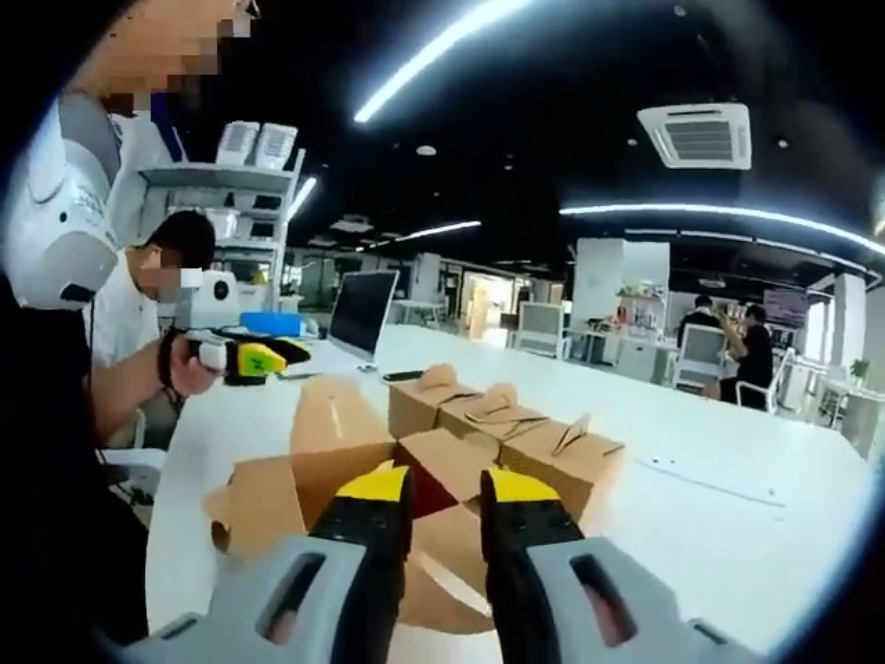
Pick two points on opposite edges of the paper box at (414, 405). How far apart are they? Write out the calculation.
True span ≈ 10.9 cm
Edges: (389, 416), (462, 385)
Apparent span = √((462 - 389)² + (416 - 385)²) = 79 px
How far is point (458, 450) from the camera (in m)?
0.227
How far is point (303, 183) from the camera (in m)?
3.603
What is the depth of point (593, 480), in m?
0.183
